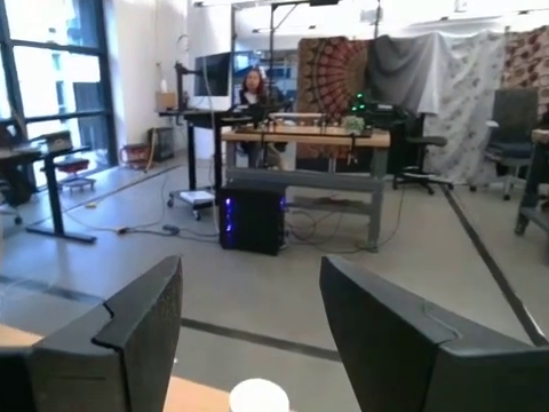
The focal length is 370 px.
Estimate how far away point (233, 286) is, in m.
2.271
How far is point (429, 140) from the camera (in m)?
3.732
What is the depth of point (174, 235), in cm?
304.3
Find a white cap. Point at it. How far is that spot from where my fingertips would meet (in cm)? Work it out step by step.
Where the fingertips would meet: at (258, 268), depth ≈ 10.9 cm
White cap: at (259, 395), depth ≈ 16.5 cm
Forward = object depth - fingertip depth = 16.5 - 10.9 = 5.6 cm
Right of the fingertips ≈ 0.6 cm
Down from the fingertips ≈ 6.6 cm
Distance = √(forward² + right² + down²) = √(5.6² + 0.6² + 6.6²) = 8.7 cm
